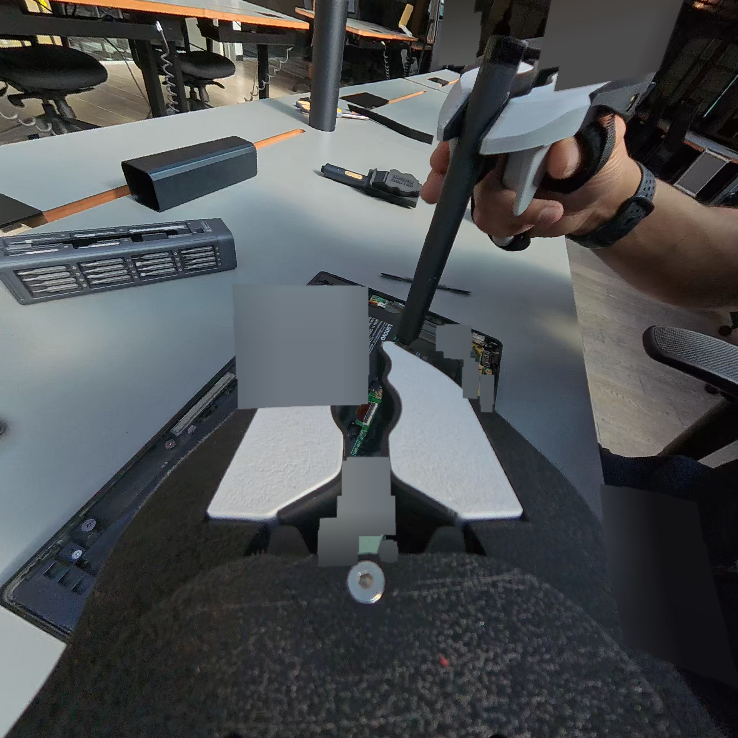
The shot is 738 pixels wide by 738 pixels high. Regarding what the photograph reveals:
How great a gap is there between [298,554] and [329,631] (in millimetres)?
14

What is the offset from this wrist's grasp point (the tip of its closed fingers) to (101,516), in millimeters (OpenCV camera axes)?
(-143, 90, 24)

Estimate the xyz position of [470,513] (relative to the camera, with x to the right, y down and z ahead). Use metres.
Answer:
(0.021, 0.029, 0.063)

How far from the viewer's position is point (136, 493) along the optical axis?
0.177 meters

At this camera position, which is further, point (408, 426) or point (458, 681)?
point (408, 426)

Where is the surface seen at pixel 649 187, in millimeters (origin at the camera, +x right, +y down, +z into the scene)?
(218, -141, 241)

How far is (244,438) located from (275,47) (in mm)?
4439

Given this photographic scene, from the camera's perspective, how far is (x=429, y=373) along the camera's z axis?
0.105 meters

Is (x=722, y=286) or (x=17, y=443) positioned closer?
(x=17, y=443)

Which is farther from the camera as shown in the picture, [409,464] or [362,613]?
[409,464]

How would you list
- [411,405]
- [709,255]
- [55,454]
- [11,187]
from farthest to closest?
[11,187] > [709,255] > [55,454] > [411,405]

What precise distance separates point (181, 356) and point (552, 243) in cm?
60.5

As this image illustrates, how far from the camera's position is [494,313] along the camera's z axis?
379 mm

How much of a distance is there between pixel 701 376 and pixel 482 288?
0.941 feet

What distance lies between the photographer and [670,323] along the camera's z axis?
7.043 ft

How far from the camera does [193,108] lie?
7.709ft

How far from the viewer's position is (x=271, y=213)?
421 mm

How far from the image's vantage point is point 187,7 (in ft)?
5.140

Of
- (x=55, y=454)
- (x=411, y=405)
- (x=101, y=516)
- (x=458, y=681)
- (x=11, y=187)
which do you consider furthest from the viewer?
(x=11, y=187)

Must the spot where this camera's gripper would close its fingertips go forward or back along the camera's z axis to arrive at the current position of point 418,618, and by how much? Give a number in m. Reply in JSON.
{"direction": "back", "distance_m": 0.098}

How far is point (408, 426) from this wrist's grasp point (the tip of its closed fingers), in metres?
0.066

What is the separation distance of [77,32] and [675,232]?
86.02 inches

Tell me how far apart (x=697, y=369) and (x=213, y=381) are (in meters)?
0.545

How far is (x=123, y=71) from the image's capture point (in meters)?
3.097

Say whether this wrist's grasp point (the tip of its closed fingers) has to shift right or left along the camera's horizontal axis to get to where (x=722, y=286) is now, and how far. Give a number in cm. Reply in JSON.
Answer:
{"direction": "right", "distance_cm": 33.9}

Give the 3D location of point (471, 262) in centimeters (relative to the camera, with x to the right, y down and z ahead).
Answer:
(15.0, -15.5, 45.1)

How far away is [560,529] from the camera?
0.060m
